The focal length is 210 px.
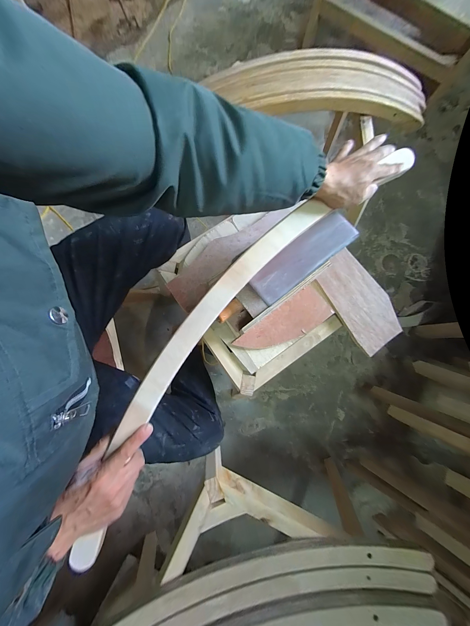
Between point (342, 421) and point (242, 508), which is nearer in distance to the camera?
point (242, 508)

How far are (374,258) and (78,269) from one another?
1191 mm

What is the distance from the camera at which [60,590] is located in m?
0.804

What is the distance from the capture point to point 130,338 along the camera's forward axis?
932 mm

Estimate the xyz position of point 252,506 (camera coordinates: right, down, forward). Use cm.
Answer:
(4.1, 46.1, 49.8)

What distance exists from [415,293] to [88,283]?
1307 mm

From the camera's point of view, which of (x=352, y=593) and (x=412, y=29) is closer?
(x=352, y=593)

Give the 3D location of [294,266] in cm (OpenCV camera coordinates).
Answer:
(10.7, -8.4, 37.8)

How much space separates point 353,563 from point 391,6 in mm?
2168

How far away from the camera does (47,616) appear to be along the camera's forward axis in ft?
2.529

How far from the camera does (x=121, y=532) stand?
0.855m

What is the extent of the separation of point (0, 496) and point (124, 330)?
90.6 centimetres

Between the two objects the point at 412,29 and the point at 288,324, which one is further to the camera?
the point at 412,29

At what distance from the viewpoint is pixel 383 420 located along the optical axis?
2.864 ft

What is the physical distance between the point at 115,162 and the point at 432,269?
4.557ft

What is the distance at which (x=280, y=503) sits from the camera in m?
0.517

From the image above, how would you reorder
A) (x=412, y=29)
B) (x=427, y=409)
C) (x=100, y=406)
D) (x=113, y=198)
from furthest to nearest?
1. (x=412, y=29)
2. (x=427, y=409)
3. (x=100, y=406)
4. (x=113, y=198)

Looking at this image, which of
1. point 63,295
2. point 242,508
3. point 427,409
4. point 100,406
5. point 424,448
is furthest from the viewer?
point 424,448

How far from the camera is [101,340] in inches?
21.38

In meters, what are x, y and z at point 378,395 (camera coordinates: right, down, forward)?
(0.561, 0.324, 0.822)

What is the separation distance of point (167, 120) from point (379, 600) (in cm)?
88.2

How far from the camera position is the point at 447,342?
87.9cm

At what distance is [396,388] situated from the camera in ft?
2.970
